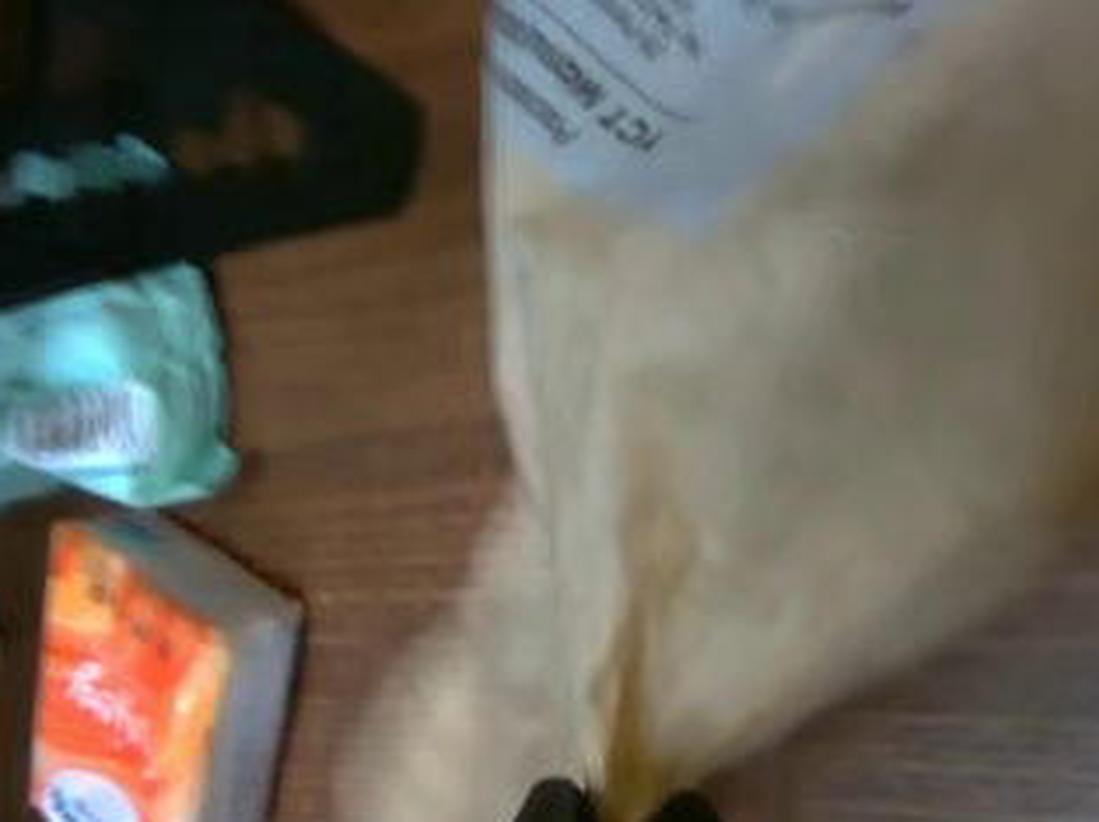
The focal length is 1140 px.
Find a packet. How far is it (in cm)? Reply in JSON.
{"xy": [166, 655], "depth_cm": 22.2}
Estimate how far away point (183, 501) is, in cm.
24.8
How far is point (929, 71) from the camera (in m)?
0.156
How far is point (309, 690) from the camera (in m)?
0.243
